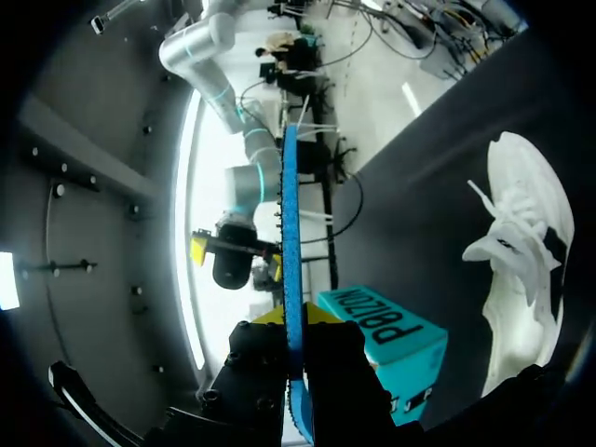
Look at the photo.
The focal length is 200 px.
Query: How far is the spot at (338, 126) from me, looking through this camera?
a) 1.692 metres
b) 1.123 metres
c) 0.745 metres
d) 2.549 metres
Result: d
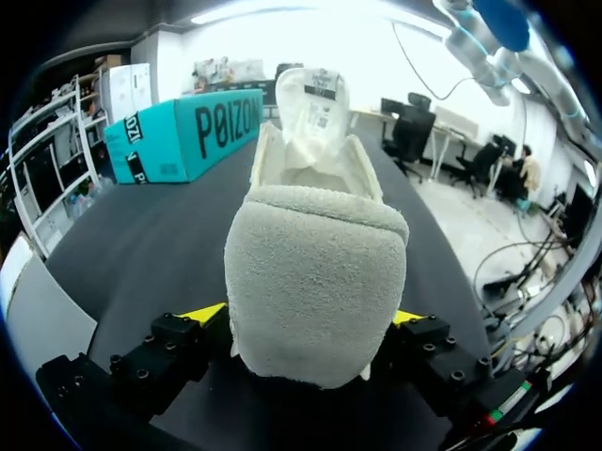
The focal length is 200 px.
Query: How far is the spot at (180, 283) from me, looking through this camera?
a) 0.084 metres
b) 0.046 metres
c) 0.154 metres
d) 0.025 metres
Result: c
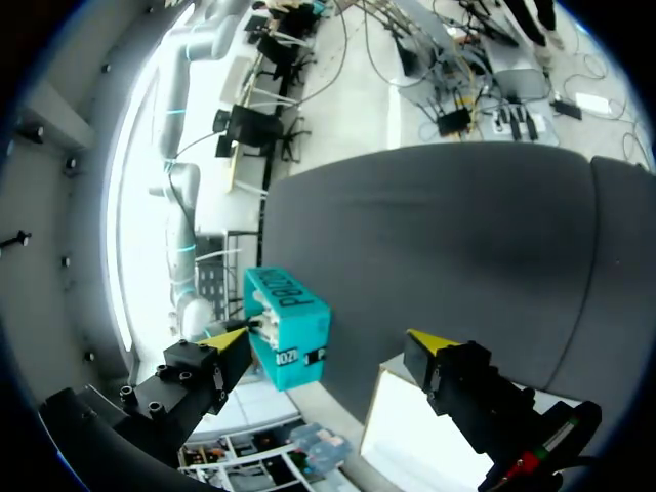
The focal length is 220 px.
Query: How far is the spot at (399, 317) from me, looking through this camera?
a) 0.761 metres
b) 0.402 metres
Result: b
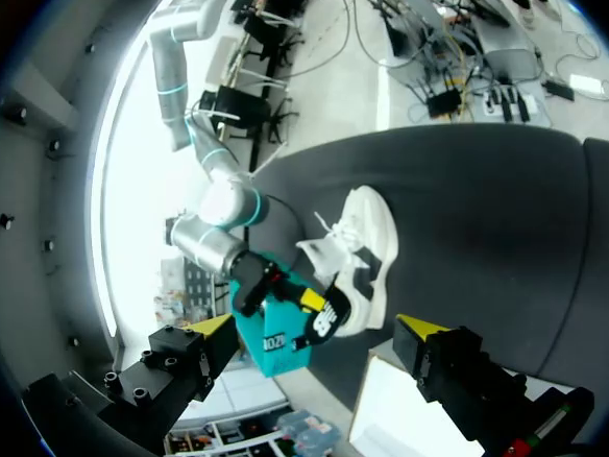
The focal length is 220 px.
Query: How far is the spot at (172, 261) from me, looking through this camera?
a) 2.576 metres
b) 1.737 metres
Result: a
